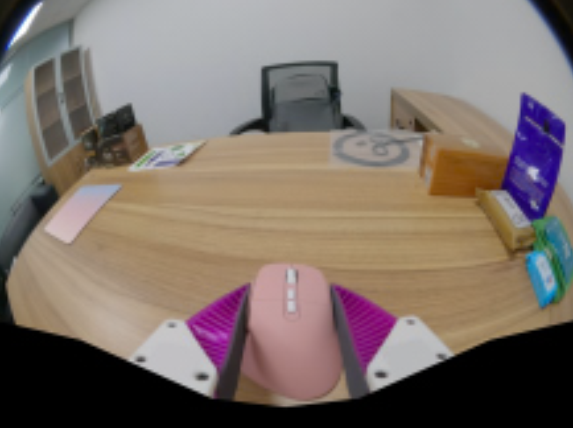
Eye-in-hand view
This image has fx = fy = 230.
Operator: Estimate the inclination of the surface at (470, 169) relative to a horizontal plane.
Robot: 86 degrees
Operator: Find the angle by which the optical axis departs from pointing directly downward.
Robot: 51 degrees
